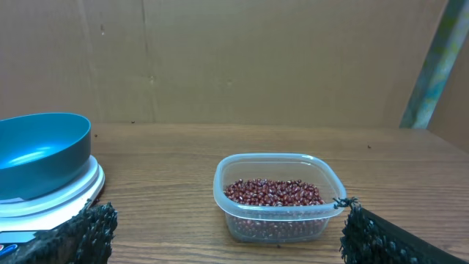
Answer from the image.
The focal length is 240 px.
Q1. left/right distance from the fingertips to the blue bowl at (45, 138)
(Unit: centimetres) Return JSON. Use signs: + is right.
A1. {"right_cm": -31.6}

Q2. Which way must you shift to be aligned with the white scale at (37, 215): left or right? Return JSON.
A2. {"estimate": "left"}

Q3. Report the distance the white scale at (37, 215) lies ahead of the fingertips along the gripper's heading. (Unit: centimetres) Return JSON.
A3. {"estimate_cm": 15.4}

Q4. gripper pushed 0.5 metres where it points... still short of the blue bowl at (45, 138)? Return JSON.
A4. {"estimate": false}

